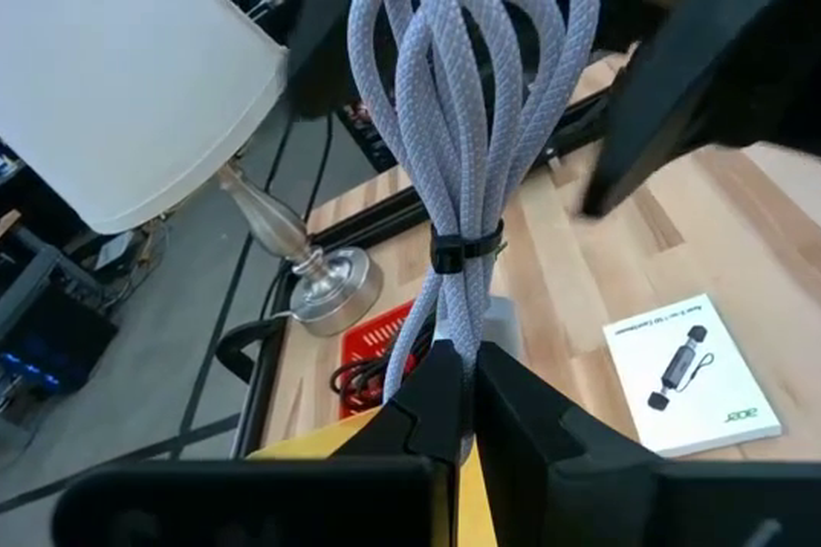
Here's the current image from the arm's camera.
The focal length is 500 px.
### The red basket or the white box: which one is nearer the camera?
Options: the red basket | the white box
the white box

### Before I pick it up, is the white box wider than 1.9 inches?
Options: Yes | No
Yes

